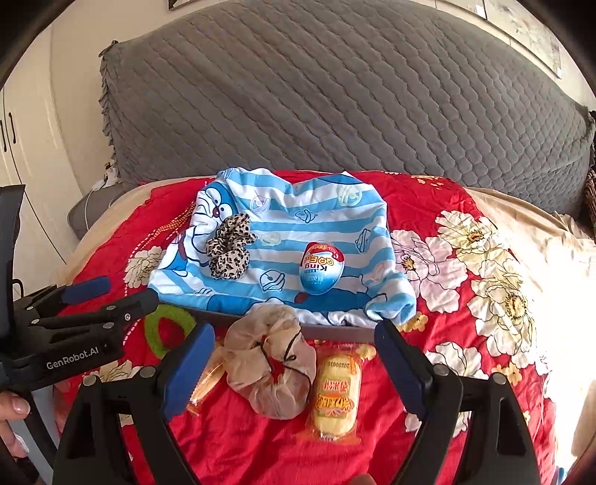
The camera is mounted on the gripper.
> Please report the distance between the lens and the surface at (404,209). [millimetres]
379 millimetres, roughly.
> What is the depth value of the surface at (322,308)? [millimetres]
The depth is 262 millimetres.
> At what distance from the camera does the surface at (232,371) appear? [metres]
Roughly 0.185 metres from the viewpoint.
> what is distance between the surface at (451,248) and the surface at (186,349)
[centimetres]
Best guess: 36.6 centimetres.
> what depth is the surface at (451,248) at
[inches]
Somewhere near 11.8 inches.
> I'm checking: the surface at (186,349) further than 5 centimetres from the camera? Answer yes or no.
yes
